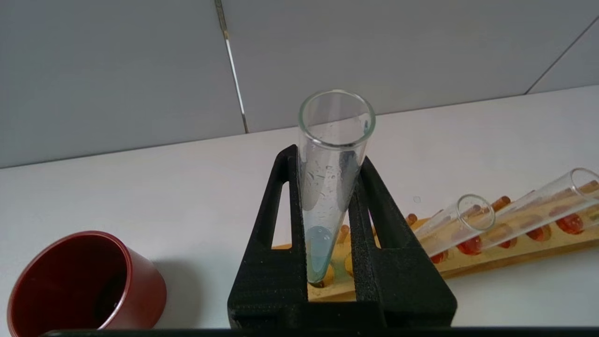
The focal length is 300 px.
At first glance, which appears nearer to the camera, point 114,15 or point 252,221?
point 114,15

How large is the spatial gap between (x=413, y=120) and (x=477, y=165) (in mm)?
97

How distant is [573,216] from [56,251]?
416 millimetres

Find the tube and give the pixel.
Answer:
(328, 187)

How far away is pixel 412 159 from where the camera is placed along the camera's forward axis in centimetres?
38.0

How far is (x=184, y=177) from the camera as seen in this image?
367 mm

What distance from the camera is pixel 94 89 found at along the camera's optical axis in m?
0.294

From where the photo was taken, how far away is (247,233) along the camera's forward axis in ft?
1.089

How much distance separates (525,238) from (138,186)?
39.4cm

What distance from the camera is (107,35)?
24.9 centimetres

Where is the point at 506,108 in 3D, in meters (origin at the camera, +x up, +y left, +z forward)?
(0.081, -0.296, 0.423)

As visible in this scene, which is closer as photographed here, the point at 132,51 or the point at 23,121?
the point at 132,51

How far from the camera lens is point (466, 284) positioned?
305 mm

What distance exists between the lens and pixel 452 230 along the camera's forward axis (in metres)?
0.155

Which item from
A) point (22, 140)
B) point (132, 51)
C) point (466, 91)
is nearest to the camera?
point (132, 51)

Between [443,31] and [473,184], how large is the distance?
180 mm

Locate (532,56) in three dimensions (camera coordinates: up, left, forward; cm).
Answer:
(13.4, -28.8, 36.5)

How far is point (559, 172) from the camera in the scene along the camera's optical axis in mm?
370
